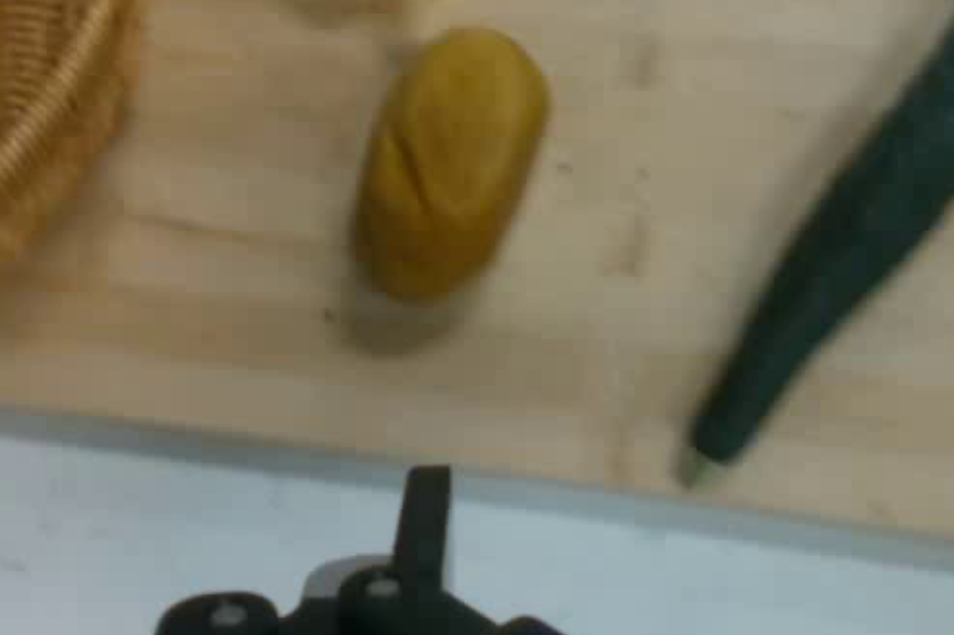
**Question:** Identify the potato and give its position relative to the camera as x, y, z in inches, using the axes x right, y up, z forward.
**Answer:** -0.6, 2.0, 14.1

